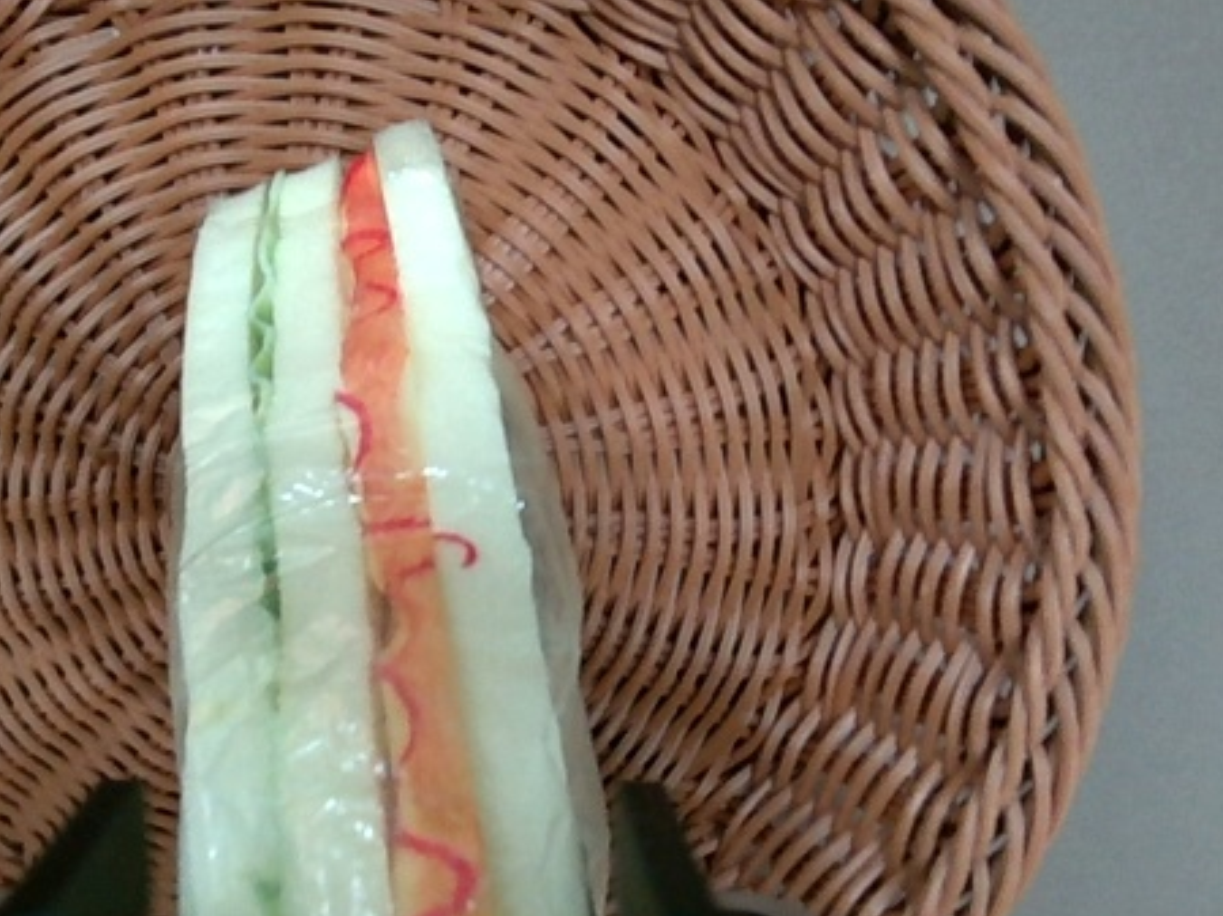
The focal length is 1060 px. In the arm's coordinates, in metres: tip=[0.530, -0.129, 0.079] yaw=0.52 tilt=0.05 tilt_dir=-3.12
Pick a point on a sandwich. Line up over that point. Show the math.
Sandwich: pixel (381, 713)
Spot straight below the gripper: (388, 819)
Error right in the picture ≈ 0.004 m
Error up in the picture ≈ 0.029 m
Picture right, in the arm's axes = (cos(yaw), sin(yaw)) = (cos(0.52), sin(0.52)) = (0.868, 0.497)
Picture up, in the arm's axes = (-sin(yaw), cos(yaw)) = (-0.497, 0.868)
Move = error right · picture right + error up · picture up = 0.004 · (0.868, 0.497) + 0.029 · (-0.497, 0.868) = (-0.011, 0.027) m
Goal = tip + move = (0.530, -0.129) + (-0.011, 0.027) = (0.519, -0.102) m
Distance to move = √((-0.011)² + 0.027²) = 0.029 m
Already lined up (within 0.02 m)? 0.029 ≥ 0.02, so no
